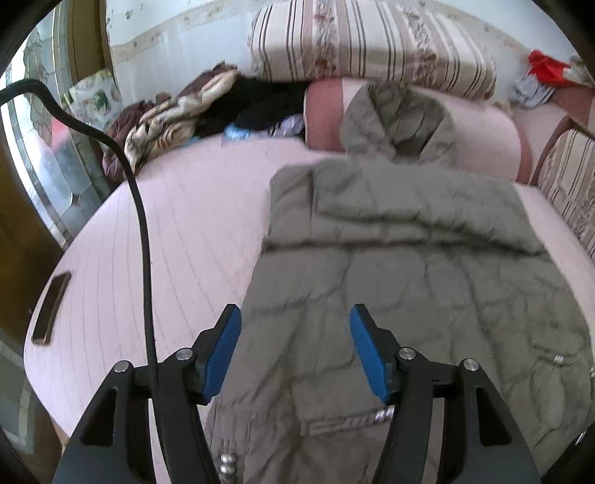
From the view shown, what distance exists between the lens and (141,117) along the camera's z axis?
20.45 inches

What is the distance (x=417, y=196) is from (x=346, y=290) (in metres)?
0.167

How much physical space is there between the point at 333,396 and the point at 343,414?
1.7 centimetres

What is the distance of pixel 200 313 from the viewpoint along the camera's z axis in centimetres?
23.8

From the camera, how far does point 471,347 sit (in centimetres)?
15.6

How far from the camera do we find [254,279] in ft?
0.763

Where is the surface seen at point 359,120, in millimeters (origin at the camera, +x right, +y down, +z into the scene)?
(129, -266, 406)

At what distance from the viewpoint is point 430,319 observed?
185 millimetres

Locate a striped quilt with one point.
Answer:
(372, 41)

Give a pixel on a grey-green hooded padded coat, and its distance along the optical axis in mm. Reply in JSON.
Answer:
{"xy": [405, 261], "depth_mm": 240}

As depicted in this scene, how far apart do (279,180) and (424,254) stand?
232 millimetres

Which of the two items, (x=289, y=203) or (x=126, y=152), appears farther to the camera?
(x=126, y=152)

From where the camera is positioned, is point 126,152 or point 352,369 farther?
point 126,152

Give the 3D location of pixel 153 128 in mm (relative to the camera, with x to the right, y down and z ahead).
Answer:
(-430, -364, 520)

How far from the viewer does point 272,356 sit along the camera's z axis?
16.7 centimetres

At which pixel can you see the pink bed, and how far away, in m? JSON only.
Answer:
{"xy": [193, 223], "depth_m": 0.354}

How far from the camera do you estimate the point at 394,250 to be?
253mm

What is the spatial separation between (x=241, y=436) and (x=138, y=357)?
15.5 cm

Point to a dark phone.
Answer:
(50, 302)

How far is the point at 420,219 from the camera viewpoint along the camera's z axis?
0.250 metres

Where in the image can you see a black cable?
(143, 231)

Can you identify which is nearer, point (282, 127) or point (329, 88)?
point (329, 88)
